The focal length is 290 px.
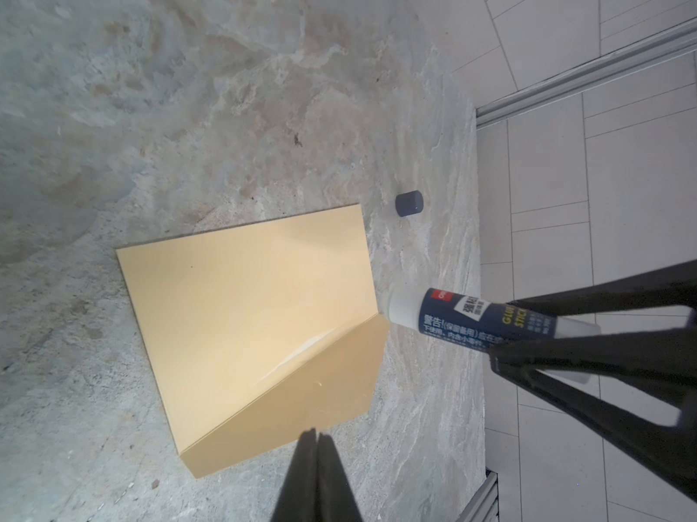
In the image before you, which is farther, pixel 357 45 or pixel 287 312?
pixel 357 45

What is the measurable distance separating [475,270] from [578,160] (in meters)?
0.272

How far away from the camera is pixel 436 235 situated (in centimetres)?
46.9

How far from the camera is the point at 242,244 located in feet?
0.631

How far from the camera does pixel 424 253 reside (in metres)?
0.429

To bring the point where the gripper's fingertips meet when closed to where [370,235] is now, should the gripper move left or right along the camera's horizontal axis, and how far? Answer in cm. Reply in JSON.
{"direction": "right", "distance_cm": 3.3}

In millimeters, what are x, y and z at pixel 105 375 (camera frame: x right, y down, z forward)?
(-118, 52, 125)

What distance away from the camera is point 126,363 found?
133 millimetres

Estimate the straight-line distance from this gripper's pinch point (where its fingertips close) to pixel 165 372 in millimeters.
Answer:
104

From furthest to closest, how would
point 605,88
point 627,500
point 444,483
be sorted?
point 605,88, point 627,500, point 444,483

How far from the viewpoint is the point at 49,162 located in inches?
4.61

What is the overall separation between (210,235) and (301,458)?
0.140 m

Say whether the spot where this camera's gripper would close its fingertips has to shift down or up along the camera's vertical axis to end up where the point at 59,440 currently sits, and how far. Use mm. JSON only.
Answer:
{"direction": "down", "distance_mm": 18}

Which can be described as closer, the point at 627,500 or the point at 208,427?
the point at 208,427

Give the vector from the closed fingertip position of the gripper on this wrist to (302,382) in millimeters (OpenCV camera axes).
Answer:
(-23, 30, 123)

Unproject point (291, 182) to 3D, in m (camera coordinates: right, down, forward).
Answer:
(-0.047, -0.058, 0.234)

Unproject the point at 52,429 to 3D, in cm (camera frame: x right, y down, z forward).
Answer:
(-12.9, 6.8, 10.8)

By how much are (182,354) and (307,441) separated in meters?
0.109

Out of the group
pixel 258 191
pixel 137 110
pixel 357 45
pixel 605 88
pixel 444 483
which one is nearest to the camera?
pixel 137 110

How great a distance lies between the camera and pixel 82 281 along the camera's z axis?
12.2cm

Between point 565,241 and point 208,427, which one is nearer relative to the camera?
point 208,427

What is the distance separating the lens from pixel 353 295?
287mm

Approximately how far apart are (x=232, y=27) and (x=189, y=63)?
0.050 m

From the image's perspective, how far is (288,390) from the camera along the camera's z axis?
0.666ft

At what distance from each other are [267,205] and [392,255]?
18.4 centimetres

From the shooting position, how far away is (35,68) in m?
0.117

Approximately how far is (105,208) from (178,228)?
3.6 centimetres
